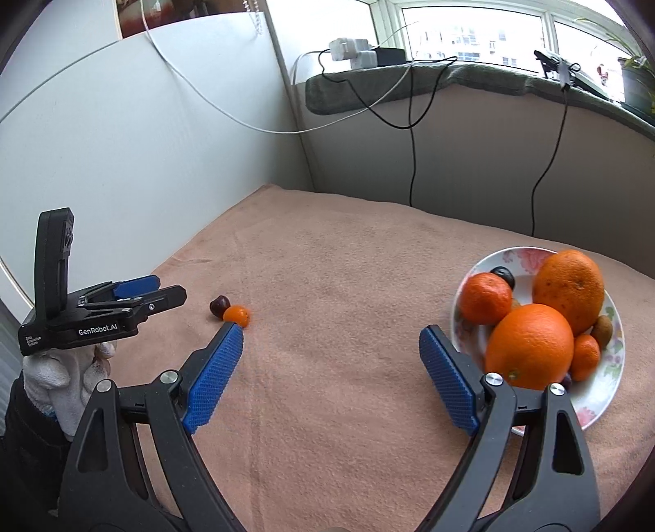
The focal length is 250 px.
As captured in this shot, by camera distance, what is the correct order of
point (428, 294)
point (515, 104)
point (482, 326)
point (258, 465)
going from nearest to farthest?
point (258, 465) < point (482, 326) < point (428, 294) < point (515, 104)

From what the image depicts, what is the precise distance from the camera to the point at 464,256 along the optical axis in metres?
0.247

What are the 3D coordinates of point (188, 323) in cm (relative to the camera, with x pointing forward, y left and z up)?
(26.0, 16.8, -7.7)

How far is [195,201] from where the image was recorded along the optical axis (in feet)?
1.258

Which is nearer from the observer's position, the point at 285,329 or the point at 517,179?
the point at 285,329

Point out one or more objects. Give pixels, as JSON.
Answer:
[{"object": "plate", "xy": [597, 402]}]

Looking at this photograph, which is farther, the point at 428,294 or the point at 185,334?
the point at 185,334

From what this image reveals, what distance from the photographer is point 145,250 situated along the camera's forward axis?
1.068 feet

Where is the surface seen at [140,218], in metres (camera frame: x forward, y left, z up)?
(0.305, 0.291, 0.062)

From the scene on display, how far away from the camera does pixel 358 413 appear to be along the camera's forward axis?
158mm

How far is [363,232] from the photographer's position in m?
0.310

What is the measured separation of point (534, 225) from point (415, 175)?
246 millimetres

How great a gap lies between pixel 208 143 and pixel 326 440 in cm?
44.8

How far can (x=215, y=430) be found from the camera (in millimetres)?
159

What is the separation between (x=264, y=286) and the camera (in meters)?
0.284

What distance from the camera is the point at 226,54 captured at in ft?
1.048

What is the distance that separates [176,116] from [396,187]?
42.3cm

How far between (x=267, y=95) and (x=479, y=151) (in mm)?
419
